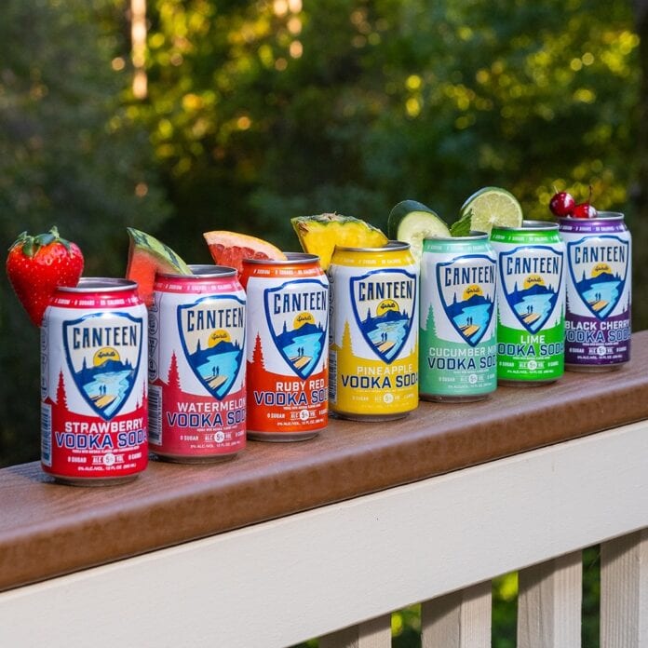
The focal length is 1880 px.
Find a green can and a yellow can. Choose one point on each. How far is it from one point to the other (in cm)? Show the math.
Green can: at (458, 319), depth ≈ 134.9 cm
Yellow can: at (374, 332), depth ≈ 129.4 cm
Offset across the image ≈ 6.2 cm
Depth offset = 134.9 − 129.4 = 5.5 cm
Distance = √(offset across the image² + depth offset²) = √(6.2² + 5.5²) = 8.3 cm
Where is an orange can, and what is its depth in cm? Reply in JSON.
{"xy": [286, 347], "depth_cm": 124.7}
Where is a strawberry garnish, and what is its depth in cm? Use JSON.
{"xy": [42, 269], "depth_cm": 115.3}
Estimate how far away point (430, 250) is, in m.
1.35
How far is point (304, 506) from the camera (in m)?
1.18
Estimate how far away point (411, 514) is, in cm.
124.6
